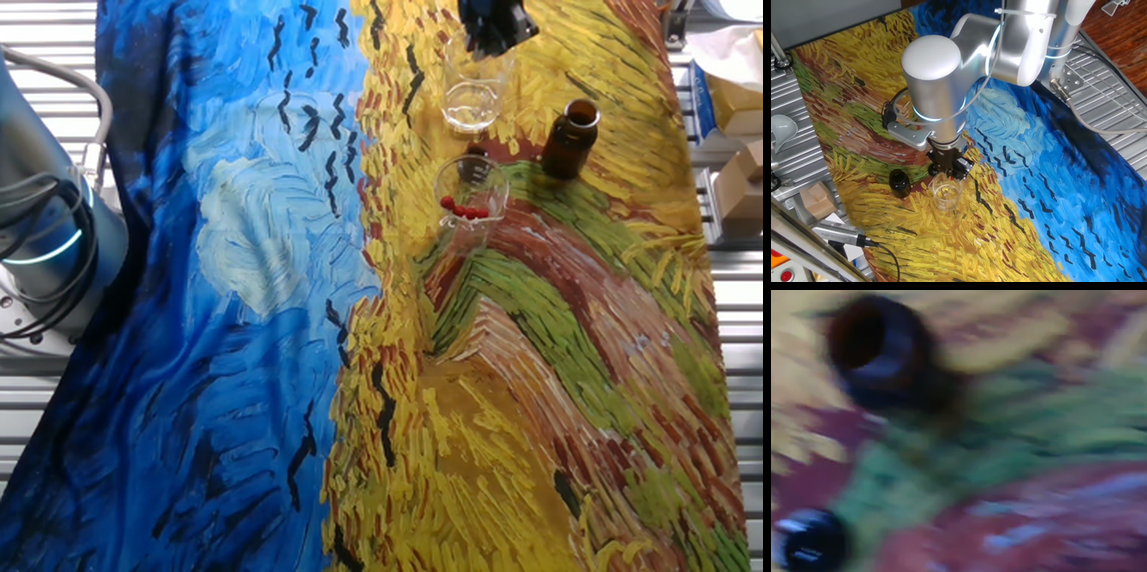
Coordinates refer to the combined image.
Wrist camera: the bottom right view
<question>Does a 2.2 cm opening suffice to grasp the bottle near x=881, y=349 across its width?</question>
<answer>nope</answer>
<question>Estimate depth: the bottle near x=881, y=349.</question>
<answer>Estimated at 31.9 cm.</answer>
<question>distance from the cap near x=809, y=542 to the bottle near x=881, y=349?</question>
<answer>Just about 14.3 cm.</answer>
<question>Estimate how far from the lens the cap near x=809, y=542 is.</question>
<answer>Roughly 40.8 cm from the viewpoint.</answer>
